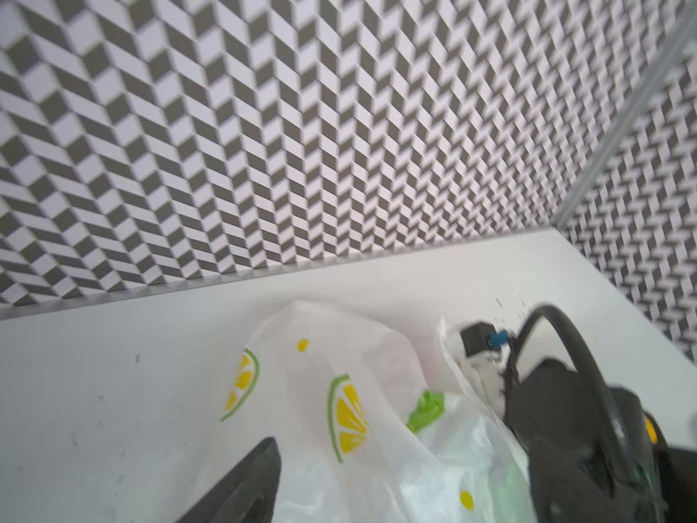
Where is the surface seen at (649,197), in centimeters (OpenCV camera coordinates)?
(64.0, -13.0, 54.7)

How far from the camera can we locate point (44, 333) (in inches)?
17.20

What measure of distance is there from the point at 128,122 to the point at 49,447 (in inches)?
13.22

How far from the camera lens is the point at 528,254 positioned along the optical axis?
635mm

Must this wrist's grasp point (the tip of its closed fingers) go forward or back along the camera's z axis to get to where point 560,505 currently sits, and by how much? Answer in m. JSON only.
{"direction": "back", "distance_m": 0.029}

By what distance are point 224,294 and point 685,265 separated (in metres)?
0.867

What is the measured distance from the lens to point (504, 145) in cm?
53.9

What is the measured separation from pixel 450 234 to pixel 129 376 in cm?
60.7

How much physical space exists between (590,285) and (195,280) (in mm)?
784

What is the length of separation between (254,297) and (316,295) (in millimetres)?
99

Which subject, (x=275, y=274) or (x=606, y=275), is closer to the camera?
(x=275, y=274)

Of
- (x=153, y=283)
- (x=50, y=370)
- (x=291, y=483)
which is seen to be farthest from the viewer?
(x=153, y=283)

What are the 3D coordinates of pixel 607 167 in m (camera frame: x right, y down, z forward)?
(0.608, -0.209, 0.620)

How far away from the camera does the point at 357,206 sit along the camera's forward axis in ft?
1.763

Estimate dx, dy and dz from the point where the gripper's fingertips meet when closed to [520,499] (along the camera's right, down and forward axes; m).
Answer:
(0.091, 0.079, 0.067)

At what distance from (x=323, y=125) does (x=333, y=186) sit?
3.72 inches

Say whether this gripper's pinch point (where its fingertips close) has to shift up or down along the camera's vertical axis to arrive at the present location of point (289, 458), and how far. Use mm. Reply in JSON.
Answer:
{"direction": "down", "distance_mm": 87}

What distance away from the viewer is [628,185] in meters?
0.584

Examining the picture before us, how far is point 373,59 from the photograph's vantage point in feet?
1.286

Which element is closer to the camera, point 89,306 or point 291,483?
point 291,483

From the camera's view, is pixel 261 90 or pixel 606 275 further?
pixel 606 275

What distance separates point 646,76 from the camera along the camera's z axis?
20.32 inches

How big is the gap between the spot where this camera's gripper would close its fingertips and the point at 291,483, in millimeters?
164

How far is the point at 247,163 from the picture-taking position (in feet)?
1.437

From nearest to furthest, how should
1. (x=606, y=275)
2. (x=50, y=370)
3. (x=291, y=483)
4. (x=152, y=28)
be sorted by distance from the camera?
(x=291, y=483) → (x=152, y=28) → (x=50, y=370) → (x=606, y=275)

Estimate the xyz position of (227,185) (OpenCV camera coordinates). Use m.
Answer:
(-0.168, -0.099, 0.449)

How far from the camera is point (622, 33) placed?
451mm
